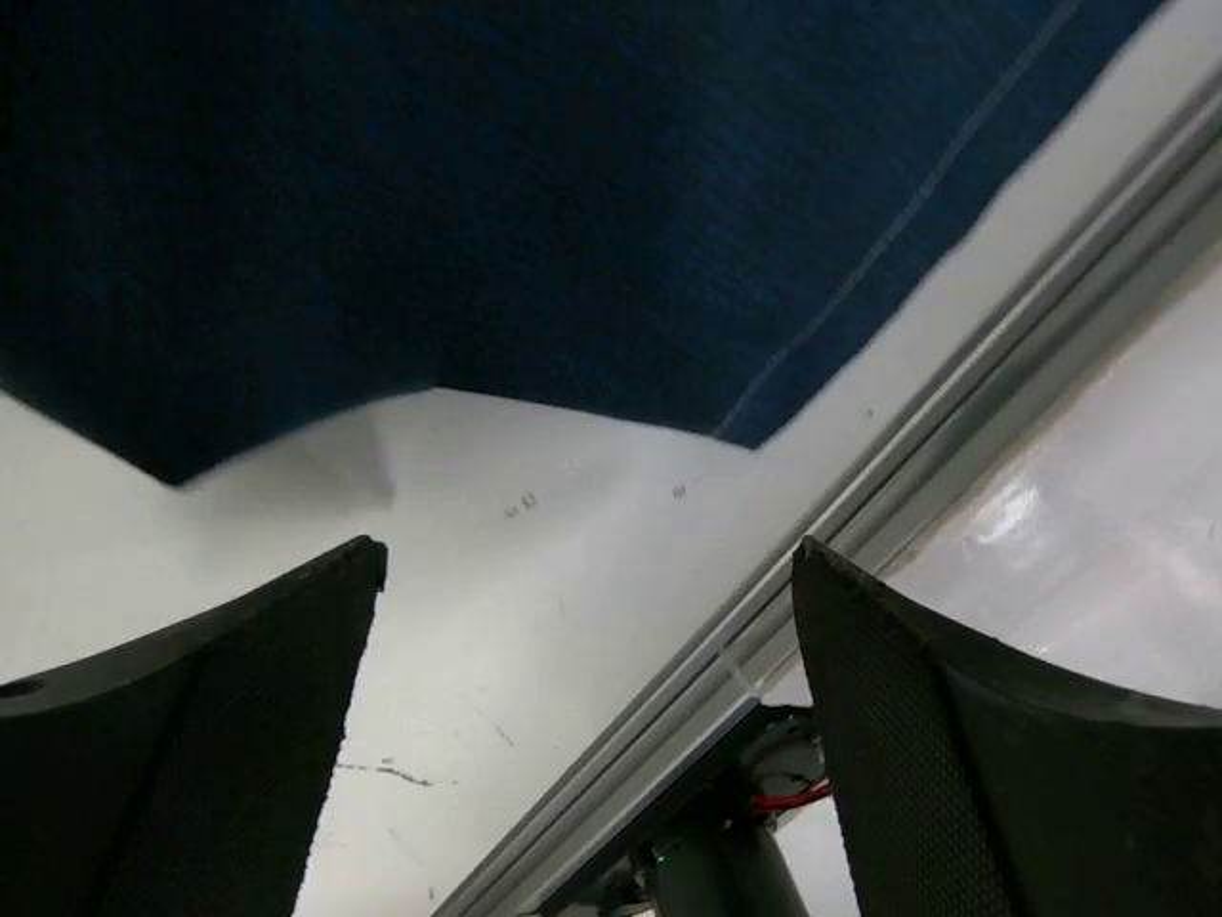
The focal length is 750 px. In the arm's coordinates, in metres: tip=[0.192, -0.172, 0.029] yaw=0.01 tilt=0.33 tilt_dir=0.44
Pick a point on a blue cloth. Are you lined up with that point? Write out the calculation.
Blue cloth: pixel (291, 211)
Where the gripper would land: (552, 469)
Offset right in the image ~ -0.037 m
Offset up in the image ~ 0.066 m
Image right, in the arm's axes = (cos(yaw), sin(yaw)) = (cos(0.01), sin(0.01)) = (1.000, 0.010)
Image up, in the arm's axes = (-sin(yaw), cos(yaw)) = (-0.010, 1.000)
Move = offset right * image right + offset up * image up = -0.037 * (1.000, 0.010) + 0.066 * (-0.010, 1.000) = (-0.038, 0.066) m
Target = tip + move = (0.192, -0.172) + (-0.038, 0.066) = (0.154, -0.106) m
Length of the move = sqrt((-0.038)**2 + 0.066**2) = 0.076 m
Lined up (within 0.02 m)? 0.076 >= 0.02, so no
